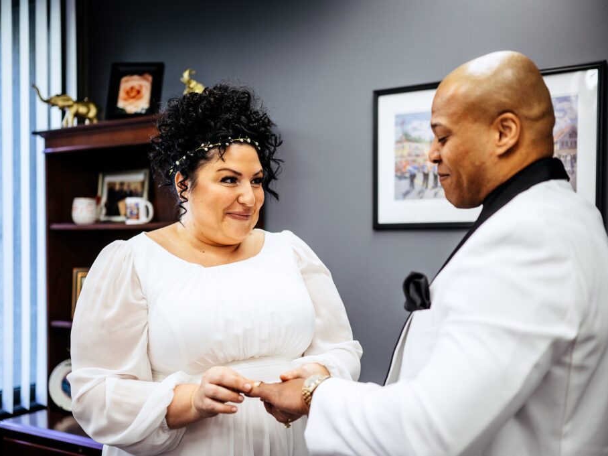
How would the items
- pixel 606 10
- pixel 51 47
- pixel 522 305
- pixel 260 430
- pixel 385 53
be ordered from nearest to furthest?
pixel 522 305, pixel 260 430, pixel 606 10, pixel 385 53, pixel 51 47

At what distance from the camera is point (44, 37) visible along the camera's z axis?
301 centimetres

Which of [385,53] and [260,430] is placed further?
[385,53]

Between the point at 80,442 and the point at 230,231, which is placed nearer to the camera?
the point at 230,231

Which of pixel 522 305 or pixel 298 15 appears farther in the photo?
pixel 298 15

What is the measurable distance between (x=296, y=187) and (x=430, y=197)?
0.64m

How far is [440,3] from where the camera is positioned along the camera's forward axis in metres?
2.23

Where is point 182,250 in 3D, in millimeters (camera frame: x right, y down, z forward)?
(-342, 64, 1511)

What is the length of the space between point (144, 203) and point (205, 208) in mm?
1278

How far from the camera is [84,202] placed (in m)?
2.75

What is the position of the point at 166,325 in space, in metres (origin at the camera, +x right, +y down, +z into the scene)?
(-0.34, 0.24, 1.34)

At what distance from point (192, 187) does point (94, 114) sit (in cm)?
159

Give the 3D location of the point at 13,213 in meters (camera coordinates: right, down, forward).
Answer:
(-1.54, -0.08, 2.86)

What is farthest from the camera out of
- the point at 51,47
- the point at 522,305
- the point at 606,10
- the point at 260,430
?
the point at 51,47

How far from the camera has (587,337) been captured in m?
0.83

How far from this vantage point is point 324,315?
1574 mm

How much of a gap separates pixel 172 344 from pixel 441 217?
129 cm

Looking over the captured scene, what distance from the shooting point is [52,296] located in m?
2.76

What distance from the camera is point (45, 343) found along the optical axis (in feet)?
9.50

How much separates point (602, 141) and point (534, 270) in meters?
1.38

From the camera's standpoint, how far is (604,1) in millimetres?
1949

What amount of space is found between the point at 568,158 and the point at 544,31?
50 cm

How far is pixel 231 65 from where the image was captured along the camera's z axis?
8.98 ft
